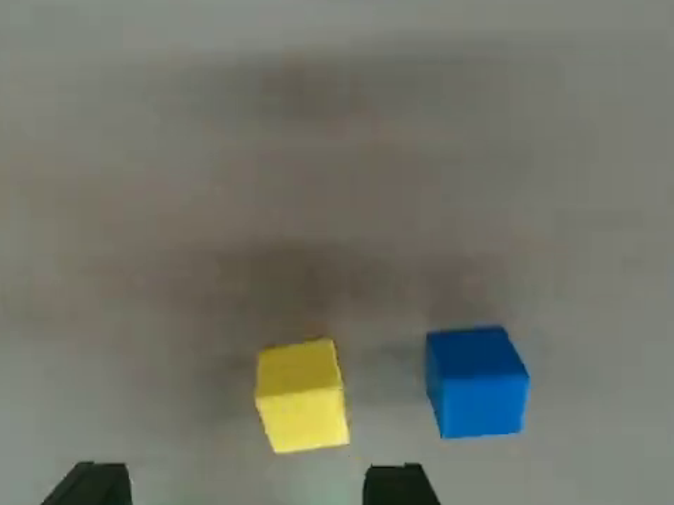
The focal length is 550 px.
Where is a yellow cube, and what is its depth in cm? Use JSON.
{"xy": [299, 393], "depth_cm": 32.5}
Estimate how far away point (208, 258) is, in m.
0.331
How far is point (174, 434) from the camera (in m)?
0.414
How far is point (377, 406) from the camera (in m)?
0.397
